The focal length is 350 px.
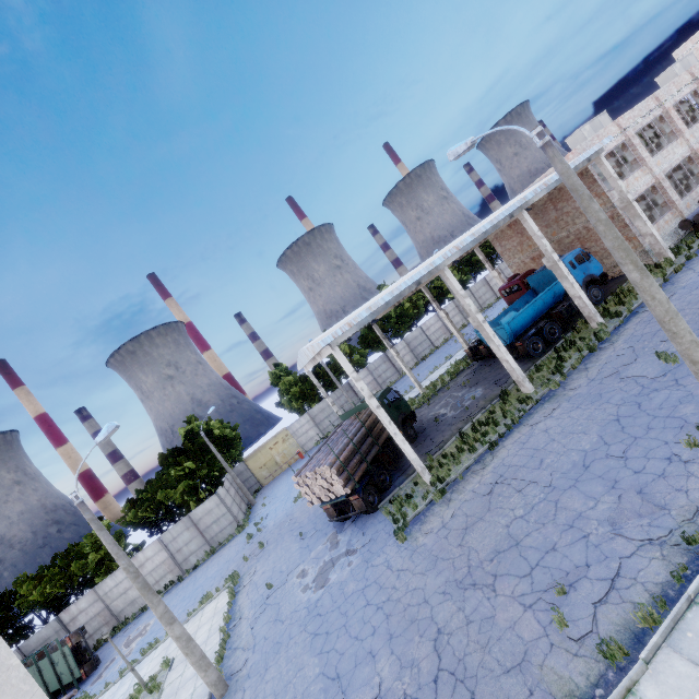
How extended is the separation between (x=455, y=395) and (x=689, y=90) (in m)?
27.9

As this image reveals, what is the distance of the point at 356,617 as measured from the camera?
11602mm

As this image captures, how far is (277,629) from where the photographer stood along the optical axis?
1383cm

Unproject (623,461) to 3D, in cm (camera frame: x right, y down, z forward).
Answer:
(799, 327, 1021)

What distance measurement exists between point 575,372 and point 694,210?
59.3 ft

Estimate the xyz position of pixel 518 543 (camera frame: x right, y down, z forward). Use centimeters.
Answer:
(485, 557, 1005)

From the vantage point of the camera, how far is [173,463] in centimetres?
3472

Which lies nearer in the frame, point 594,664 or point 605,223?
point 594,664

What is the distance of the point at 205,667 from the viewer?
12.5m

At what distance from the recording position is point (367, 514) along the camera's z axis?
1747 cm

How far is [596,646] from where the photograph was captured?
21.1 feet

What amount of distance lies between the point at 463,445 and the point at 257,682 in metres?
12.3

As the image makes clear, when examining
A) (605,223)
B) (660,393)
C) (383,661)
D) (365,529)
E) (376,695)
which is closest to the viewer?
(605,223)

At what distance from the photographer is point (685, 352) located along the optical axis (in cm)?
812

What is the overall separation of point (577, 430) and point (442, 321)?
34.5 m

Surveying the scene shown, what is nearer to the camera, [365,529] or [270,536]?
[365,529]

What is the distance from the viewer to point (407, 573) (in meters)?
11.9

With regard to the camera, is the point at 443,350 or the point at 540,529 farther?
the point at 443,350

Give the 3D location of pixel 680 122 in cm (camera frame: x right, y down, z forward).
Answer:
(2312, -1581, 2438)

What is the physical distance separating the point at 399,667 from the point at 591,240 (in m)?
27.6

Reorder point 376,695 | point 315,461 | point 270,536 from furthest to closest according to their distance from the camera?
point 270,536, point 315,461, point 376,695

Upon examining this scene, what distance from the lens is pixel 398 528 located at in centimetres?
1416

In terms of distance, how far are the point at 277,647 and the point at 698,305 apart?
21.8m
